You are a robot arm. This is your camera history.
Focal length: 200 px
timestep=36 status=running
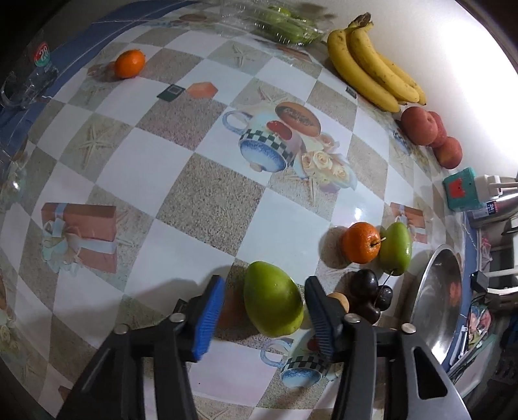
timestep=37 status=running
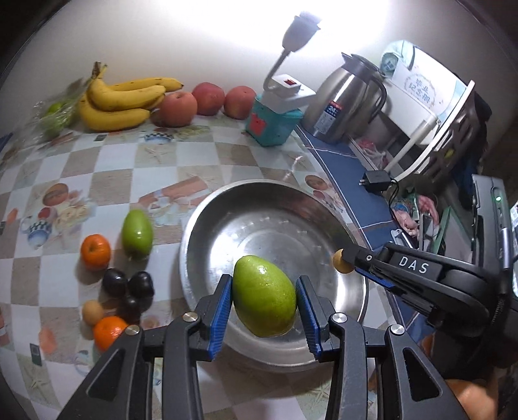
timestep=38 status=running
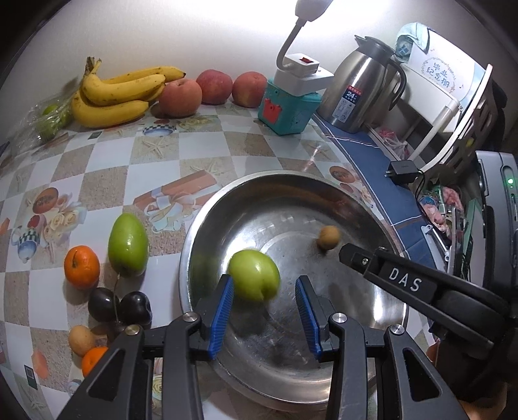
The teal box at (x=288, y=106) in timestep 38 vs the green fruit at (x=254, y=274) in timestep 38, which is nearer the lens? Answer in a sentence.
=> When the teal box at (x=288, y=106) in timestep 38 and the green fruit at (x=254, y=274) in timestep 38 are compared by distance to the camera, the closer is the green fruit.
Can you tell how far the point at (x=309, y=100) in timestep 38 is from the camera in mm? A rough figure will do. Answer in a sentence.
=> The point at (x=309, y=100) in timestep 38 is at a depth of 260 mm.
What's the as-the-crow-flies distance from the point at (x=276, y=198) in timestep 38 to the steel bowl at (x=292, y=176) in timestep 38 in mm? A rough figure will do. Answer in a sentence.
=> From the point at (x=276, y=198) in timestep 38 to the steel bowl at (x=292, y=176) in timestep 38 it is 30 mm.
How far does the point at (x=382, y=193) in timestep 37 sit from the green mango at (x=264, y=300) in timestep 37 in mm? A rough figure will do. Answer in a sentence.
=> The vector from the green mango at (x=264, y=300) in timestep 37 to the point at (x=382, y=193) in timestep 37 has a length of 526 mm.
